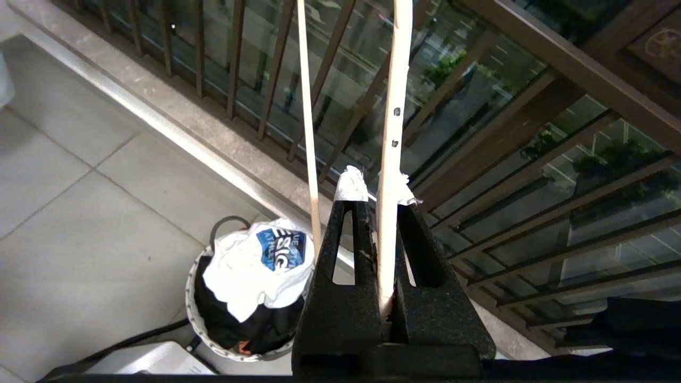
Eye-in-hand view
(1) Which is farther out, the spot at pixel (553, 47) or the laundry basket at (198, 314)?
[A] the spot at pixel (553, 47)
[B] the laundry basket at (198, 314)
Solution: B
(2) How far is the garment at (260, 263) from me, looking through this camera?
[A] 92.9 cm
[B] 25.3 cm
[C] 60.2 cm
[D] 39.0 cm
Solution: A
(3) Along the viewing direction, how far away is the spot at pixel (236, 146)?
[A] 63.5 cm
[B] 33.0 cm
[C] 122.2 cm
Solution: C
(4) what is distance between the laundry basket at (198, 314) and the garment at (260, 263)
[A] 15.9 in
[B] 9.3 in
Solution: B
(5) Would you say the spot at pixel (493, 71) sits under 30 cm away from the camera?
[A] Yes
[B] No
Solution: B
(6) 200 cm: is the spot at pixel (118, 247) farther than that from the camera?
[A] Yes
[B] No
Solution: B
